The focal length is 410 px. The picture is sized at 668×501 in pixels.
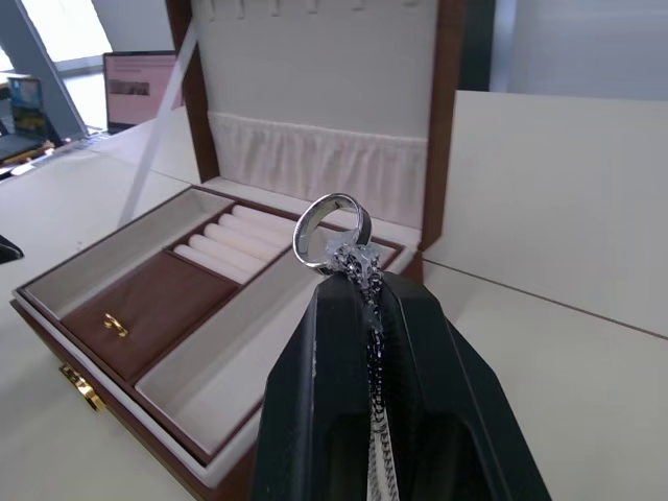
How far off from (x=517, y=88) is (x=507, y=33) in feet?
0.37

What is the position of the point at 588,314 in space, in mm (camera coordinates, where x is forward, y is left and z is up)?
(249, -157, -40)

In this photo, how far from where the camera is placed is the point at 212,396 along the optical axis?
0.646ft

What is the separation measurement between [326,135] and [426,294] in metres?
0.23

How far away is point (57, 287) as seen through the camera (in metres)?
0.29

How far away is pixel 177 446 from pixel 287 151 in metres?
0.22

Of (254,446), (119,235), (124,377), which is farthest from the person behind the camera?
(119,235)

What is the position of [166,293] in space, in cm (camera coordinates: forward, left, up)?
(24.4, 10.1, -2.6)

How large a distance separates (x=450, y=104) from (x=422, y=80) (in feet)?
0.07

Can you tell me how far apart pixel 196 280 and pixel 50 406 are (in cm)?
13.1

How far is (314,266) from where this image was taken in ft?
0.35

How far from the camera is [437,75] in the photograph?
8.20 inches

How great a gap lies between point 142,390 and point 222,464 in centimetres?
6.2

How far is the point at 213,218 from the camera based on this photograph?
12.29 inches

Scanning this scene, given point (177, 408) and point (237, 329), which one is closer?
point (177, 408)

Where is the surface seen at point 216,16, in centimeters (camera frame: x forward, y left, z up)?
(30.8, 9.0, 18.0)

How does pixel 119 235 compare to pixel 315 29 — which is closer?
pixel 315 29

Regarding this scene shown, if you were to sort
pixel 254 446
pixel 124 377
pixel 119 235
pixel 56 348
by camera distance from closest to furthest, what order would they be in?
pixel 254 446, pixel 124 377, pixel 56 348, pixel 119 235

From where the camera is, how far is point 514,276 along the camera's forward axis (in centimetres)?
28.8

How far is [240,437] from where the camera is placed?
0.16 m

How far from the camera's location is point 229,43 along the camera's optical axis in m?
0.31

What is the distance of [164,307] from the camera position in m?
0.23

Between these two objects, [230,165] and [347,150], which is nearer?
[347,150]
